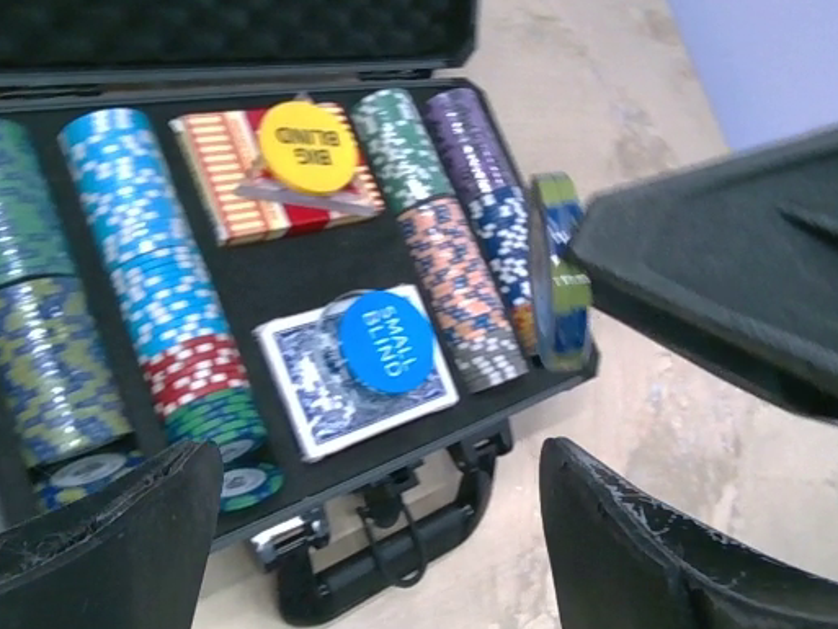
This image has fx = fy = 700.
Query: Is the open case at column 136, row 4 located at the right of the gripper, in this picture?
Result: no
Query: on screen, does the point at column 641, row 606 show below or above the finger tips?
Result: below
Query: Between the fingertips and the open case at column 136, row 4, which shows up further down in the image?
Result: the fingertips
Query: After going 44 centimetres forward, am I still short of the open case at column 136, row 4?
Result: no
